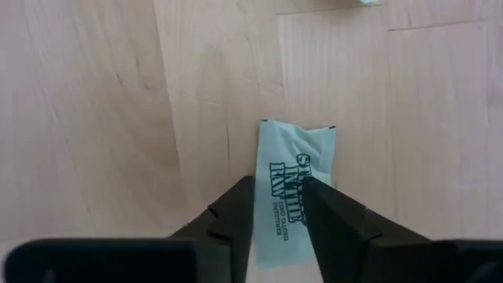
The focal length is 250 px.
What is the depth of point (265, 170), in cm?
9.7
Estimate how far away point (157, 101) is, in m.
0.088
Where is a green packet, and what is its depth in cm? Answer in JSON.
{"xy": [295, 154], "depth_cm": 9.8}
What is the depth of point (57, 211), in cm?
8.7
